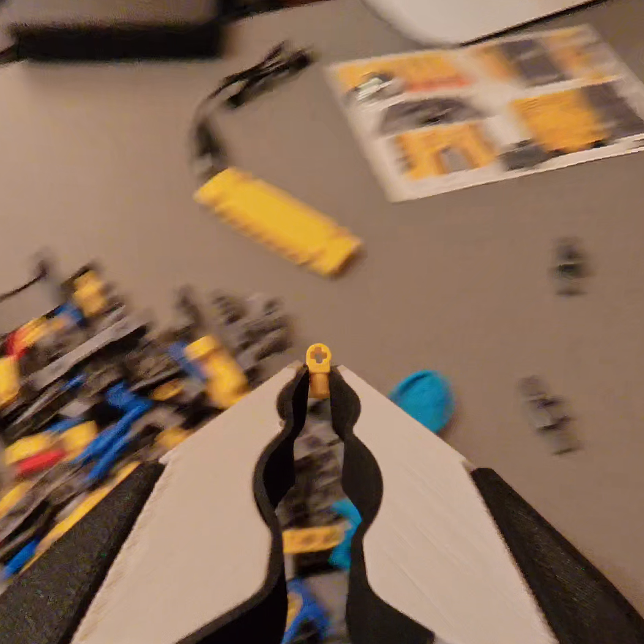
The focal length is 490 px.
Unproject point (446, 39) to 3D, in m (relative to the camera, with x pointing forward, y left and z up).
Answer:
(0.386, -0.086, 0.183)

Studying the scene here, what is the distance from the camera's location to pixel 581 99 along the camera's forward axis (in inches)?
14.09

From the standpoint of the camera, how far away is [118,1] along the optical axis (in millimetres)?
359

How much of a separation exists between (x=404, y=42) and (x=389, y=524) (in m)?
0.38

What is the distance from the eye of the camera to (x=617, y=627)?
0.06 m

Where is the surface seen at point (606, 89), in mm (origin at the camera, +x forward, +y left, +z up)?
(365, -189, 145)

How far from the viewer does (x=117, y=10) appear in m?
0.35

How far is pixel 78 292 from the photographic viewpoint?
24.6 cm

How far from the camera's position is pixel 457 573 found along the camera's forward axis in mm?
68

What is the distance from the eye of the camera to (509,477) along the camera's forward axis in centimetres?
20.1

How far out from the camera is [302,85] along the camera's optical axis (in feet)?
1.17

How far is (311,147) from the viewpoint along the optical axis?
0.32 metres

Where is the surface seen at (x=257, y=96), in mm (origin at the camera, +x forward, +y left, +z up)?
(348, 40, 134)
